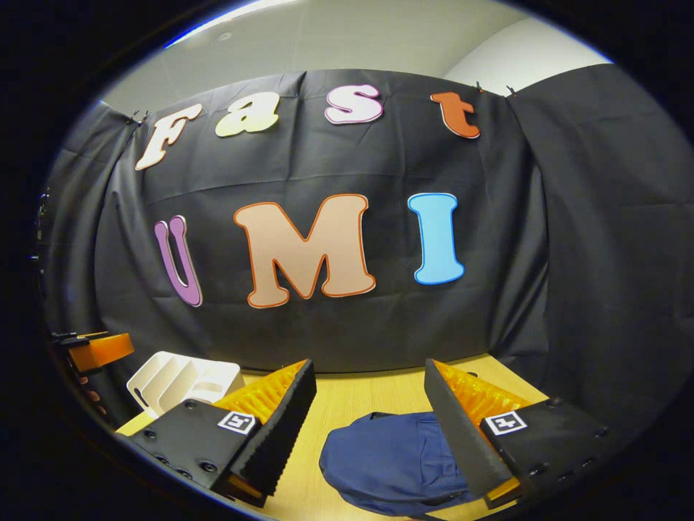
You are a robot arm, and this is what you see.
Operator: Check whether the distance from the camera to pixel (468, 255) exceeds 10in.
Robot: yes
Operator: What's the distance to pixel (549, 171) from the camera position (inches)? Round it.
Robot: Approximately 25in.
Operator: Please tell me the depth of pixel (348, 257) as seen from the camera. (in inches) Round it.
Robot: Around 24in.
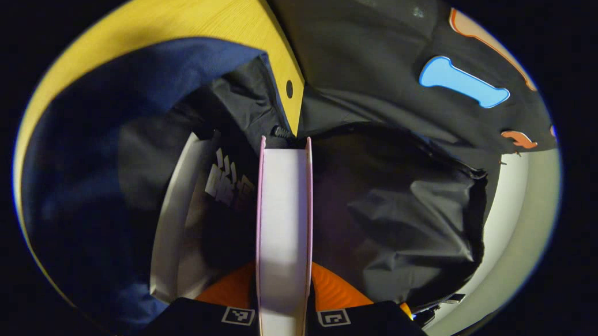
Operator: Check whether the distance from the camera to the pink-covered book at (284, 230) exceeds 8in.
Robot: no
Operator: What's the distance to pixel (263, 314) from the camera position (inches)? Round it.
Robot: Approximately 3in.
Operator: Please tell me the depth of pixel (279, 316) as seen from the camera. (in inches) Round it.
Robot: Around 3in.
